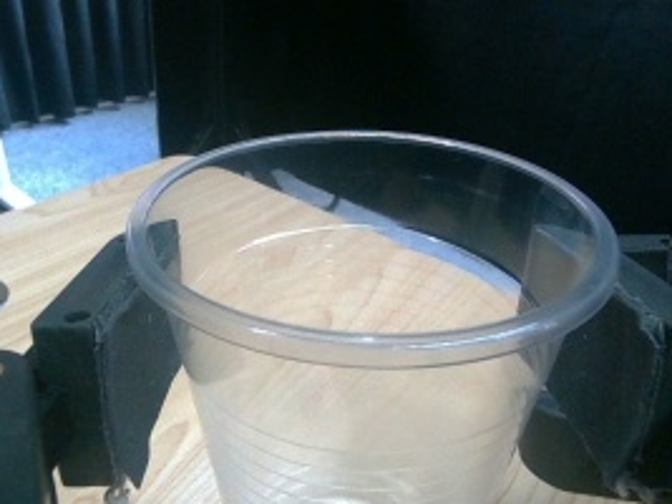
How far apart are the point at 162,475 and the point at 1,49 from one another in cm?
211.6

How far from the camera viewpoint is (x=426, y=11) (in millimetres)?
1153

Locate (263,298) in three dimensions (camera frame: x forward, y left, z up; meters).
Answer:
(0.127, 0.017, -0.011)

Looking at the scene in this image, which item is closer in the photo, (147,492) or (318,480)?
(318,480)

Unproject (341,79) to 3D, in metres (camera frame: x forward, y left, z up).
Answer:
(1.348, -0.011, 0.427)

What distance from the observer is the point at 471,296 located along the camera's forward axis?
123 mm

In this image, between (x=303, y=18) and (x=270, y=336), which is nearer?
(x=270, y=336)

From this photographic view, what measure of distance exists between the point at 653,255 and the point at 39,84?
227.7 centimetres

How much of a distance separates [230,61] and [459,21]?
557 mm

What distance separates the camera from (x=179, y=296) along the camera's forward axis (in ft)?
0.22

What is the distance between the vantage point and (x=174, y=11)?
123.8 cm

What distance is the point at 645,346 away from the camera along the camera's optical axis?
7.4 centimetres

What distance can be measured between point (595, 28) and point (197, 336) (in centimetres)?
108.1

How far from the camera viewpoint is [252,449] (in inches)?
3.05

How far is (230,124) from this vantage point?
1.40 meters

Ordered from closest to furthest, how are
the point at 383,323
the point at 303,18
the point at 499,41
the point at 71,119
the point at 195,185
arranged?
the point at 195,185
the point at 383,323
the point at 499,41
the point at 303,18
the point at 71,119

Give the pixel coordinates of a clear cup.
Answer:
(361, 321)

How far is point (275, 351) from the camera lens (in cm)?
6.3
